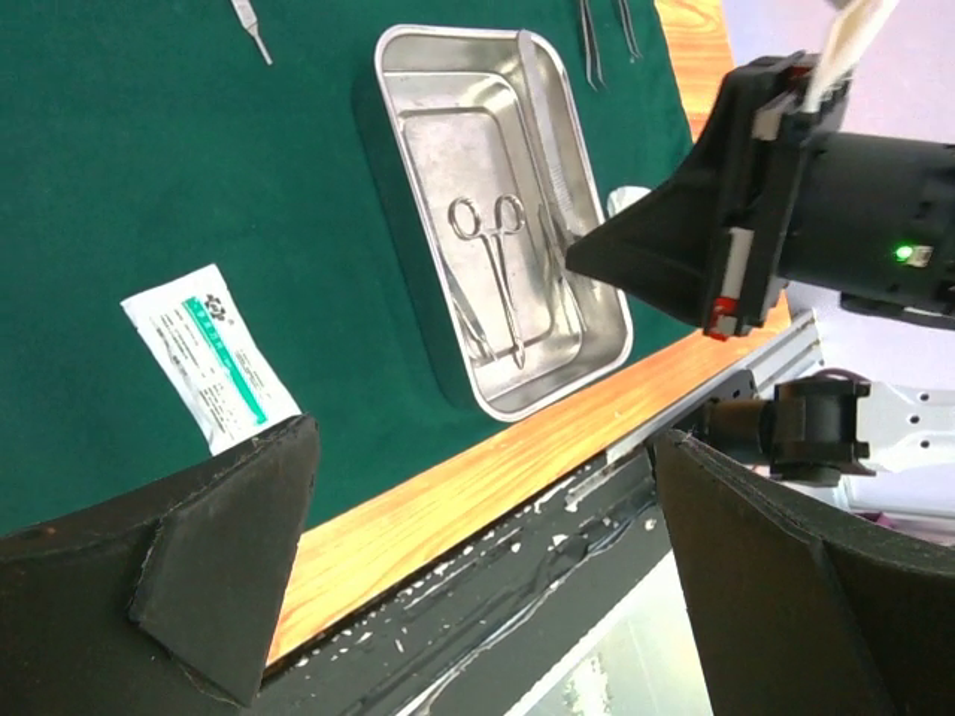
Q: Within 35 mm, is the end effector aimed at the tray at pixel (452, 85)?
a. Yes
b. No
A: b
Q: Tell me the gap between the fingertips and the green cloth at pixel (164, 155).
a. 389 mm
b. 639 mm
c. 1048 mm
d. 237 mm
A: d
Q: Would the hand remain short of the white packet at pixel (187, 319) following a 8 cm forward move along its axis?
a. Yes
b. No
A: a
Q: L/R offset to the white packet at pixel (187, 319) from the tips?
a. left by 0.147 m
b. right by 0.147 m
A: a
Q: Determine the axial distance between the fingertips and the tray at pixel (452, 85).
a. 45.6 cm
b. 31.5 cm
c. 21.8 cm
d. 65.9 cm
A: b
